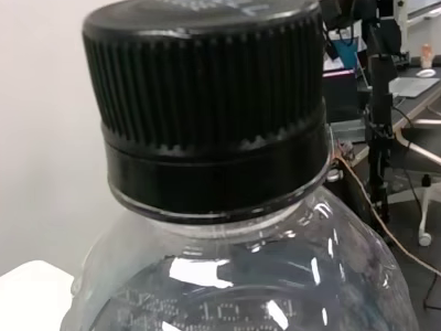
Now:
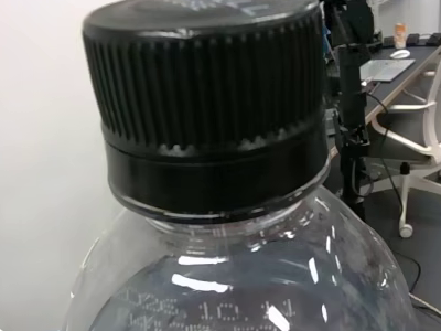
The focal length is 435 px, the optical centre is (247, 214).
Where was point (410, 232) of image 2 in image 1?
[429, 240]
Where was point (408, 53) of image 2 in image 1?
[433, 72]
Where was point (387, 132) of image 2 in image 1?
[410, 145]
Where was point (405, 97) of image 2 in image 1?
[429, 113]
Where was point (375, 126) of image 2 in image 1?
[399, 138]
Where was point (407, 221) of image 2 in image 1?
[426, 230]
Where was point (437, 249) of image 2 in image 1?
out of view
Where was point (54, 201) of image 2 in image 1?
[104, 190]
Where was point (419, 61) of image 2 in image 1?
out of view
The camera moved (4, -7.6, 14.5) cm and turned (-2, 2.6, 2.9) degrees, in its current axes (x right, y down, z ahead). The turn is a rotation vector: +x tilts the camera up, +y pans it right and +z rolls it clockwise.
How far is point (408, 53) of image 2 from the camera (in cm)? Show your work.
In image 1: (433, 72)
Lens distortion: small
Corrected for the turn = (433, 72) rotated by (2, -2.6, -2.9) degrees = (405, 49)
Parallax in y = 49 − 53 = -4 px, too small to triangulate
Depth by eye ≈ 228.8 cm
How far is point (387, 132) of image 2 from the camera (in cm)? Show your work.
In image 1: (410, 145)
Lens distortion: small
Corrected for the turn = (410, 145) rotated by (2, -2.6, -2.9) degrees = (385, 123)
Parallax in y = 123 − 132 = -9 px, too small to triangulate
Depth by eye ≈ 199.3 cm
